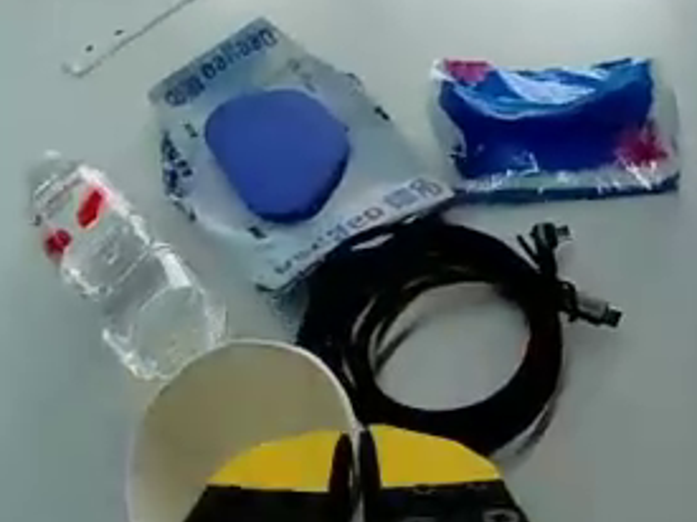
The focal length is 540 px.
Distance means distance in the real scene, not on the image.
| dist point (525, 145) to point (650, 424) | 16 cm |
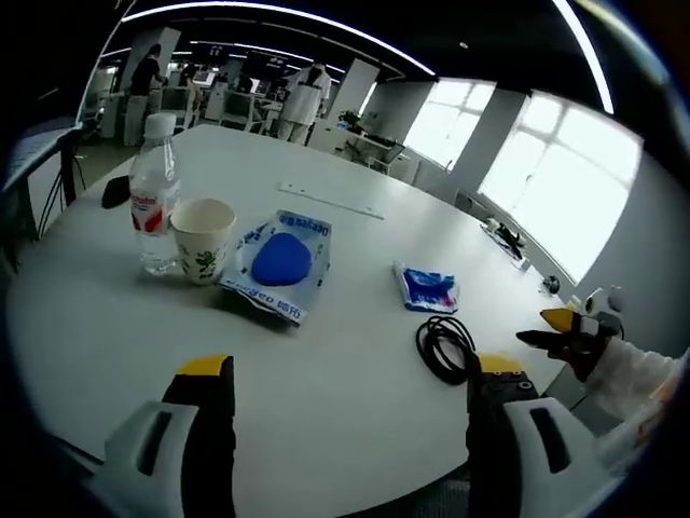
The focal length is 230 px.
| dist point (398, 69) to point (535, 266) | 526 cm |
